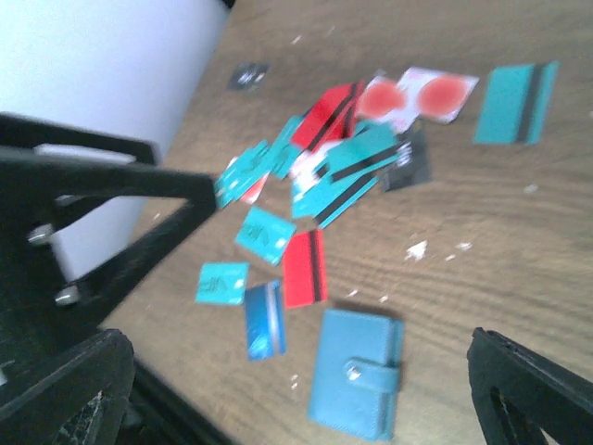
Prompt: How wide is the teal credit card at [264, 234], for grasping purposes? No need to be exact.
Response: 6 cm

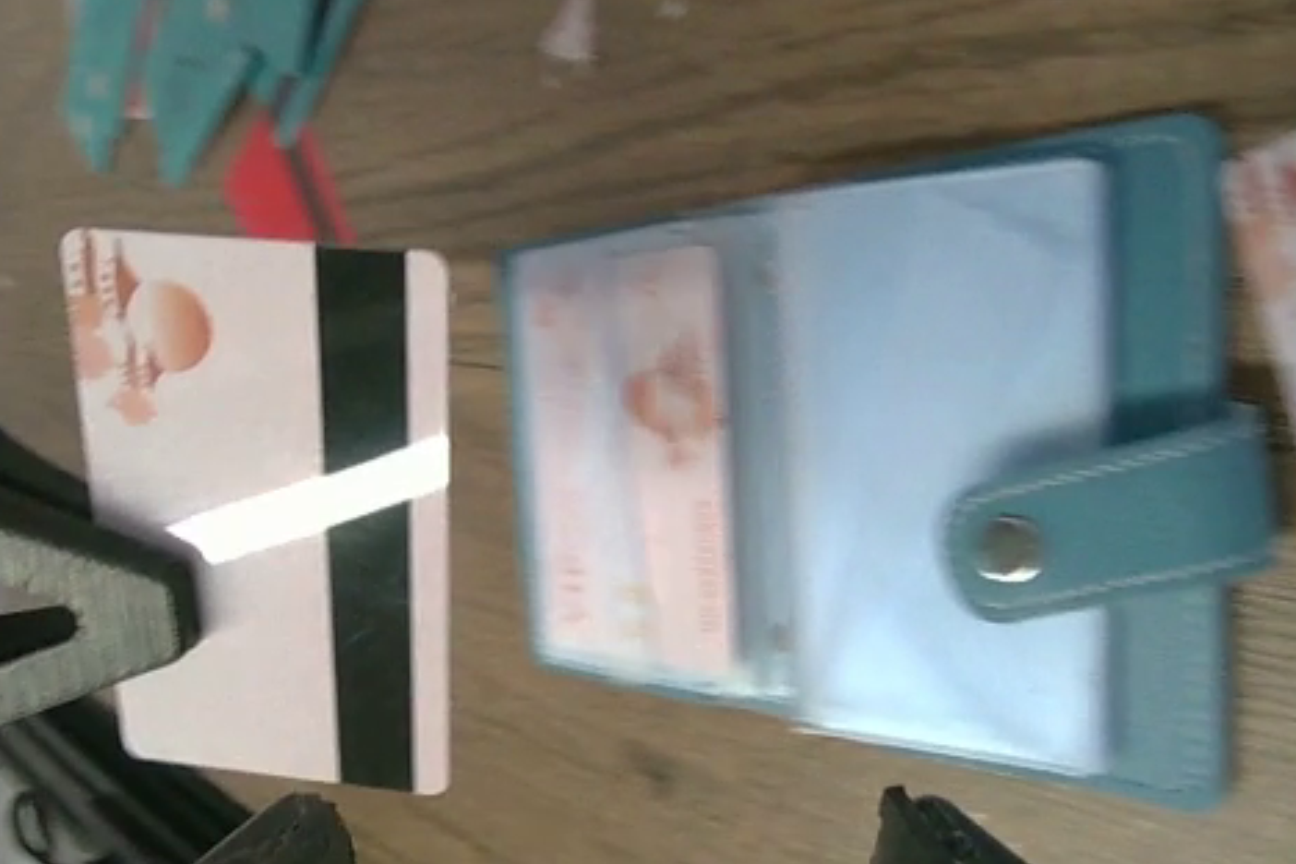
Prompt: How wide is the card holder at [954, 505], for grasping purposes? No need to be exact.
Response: 10 cm

